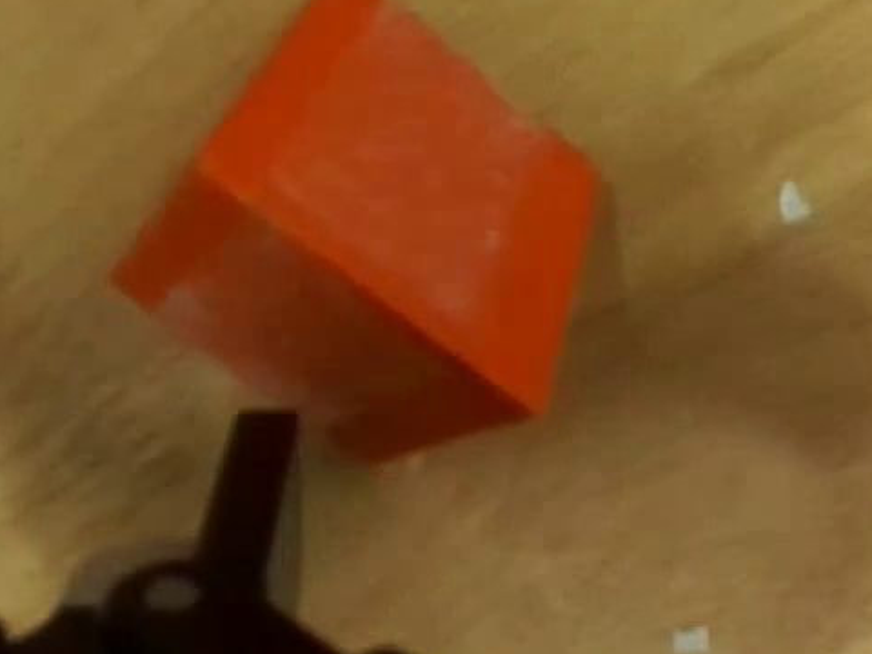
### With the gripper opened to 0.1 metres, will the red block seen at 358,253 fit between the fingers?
yes

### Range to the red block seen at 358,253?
approx. 12.9 centimetres

